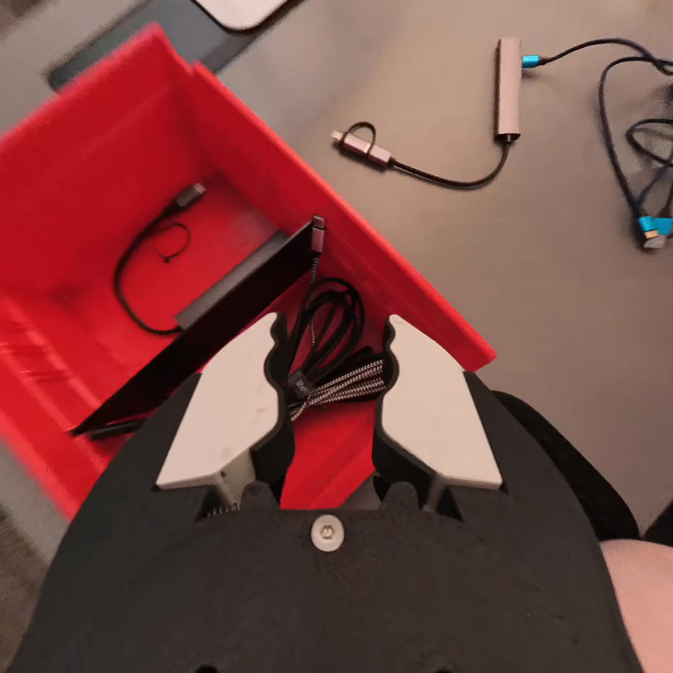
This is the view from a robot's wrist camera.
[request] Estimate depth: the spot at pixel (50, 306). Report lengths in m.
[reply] 0.233
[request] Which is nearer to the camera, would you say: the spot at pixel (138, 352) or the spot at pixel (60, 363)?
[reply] spot at pixel (60, 363)
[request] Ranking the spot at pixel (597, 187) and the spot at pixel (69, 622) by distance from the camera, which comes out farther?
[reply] spot at pixel (597, 187)
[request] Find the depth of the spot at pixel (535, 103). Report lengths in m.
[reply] 0.281
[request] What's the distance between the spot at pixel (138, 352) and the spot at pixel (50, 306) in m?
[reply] 0.075
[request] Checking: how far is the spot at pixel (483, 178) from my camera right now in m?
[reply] 0.269
